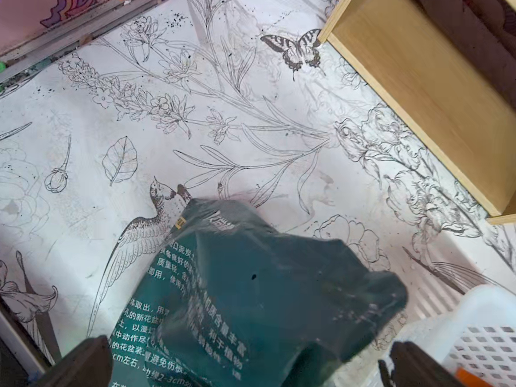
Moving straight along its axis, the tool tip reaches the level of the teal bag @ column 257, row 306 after 0.022 metres.
